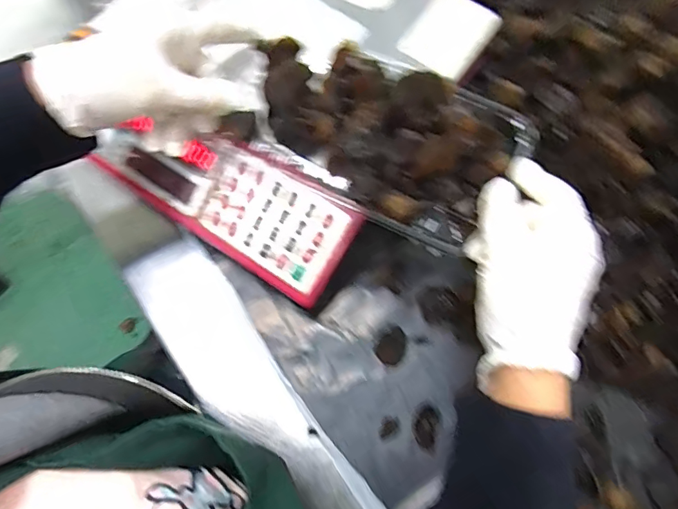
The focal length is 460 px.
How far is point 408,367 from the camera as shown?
42.2 centimetres

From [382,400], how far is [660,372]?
245 millimetres

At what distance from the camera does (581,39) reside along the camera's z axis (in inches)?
17.25

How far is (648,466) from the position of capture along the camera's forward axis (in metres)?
0.392

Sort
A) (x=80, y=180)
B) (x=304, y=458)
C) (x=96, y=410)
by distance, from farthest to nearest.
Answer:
(x=80, y=180)
(x=304, y=458)
(x=96, y=410)

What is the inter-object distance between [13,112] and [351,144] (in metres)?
0.219

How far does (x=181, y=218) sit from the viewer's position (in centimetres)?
42.8

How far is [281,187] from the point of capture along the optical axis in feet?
1.303

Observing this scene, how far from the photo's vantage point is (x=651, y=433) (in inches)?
15.77

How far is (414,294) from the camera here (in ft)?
1.438

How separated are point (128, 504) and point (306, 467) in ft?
0.640

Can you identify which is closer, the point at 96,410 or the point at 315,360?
the point at 96,410

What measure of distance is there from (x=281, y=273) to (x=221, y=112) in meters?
0.140

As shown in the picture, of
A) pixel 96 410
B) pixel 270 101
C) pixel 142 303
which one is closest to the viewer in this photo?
pixel 96 410

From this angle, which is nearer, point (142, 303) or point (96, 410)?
point (96, 410)

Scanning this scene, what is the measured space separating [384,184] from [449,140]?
0.176 feet

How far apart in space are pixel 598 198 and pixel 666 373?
164 mm

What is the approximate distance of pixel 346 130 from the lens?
0.340m

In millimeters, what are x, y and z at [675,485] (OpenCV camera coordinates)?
(277, 190, 383)

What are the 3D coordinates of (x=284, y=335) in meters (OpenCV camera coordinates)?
(-0.051, 0.076, 0.435)

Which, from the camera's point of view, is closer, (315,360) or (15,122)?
(15,122)

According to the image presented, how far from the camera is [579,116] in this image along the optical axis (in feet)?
1.431

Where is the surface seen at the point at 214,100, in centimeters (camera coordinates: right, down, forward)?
(-9.1, -11.3, 34.1)
